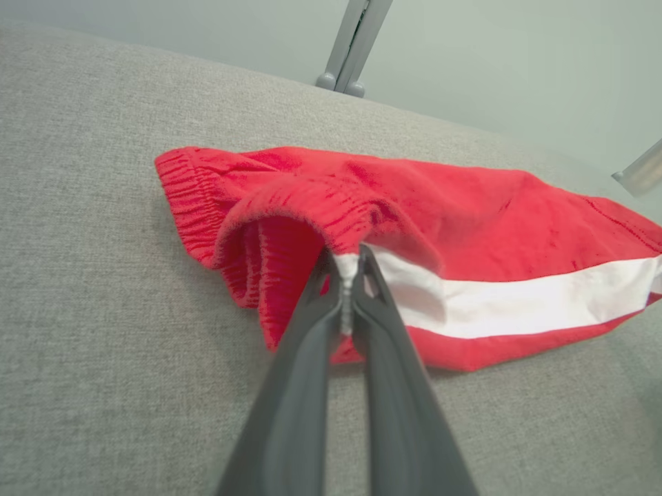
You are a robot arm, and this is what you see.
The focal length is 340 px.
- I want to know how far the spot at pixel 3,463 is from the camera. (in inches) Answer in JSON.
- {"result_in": 4.1}
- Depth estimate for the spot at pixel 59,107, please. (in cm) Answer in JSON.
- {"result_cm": 19.5}
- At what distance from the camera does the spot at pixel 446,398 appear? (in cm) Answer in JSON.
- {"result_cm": 17.1}
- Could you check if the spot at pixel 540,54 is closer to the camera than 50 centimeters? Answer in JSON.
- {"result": false}
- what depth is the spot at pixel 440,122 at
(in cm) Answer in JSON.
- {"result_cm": 41.0}
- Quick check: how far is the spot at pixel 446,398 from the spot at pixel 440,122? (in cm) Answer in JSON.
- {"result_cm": 34.4}
